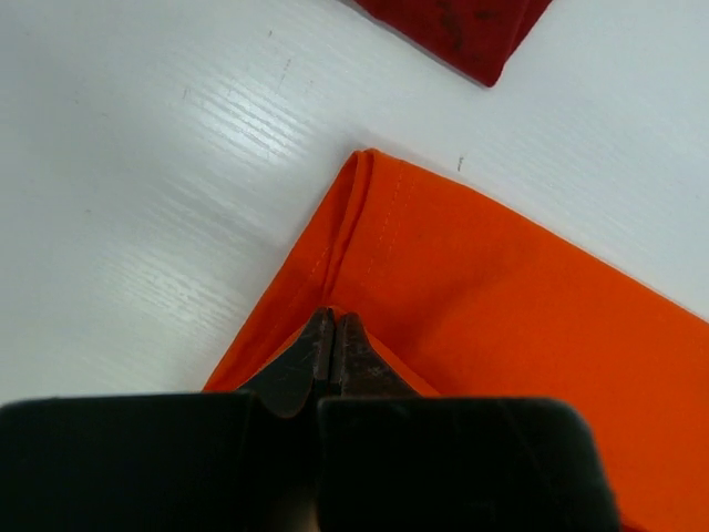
- Depth of the point at (602, 348) from the viewer?
- 8.2 inches.
- Now determine: the point at (625, 407) or the point at (61, 333), which is farther from the camera?
- The point at (625, 407).
- Find the distance between the point at (562, 466) and the point at (602, 348).
- 8.1 inches.
- What depth does the camera see the point at (235, 130) at?
- 6.9 inches.
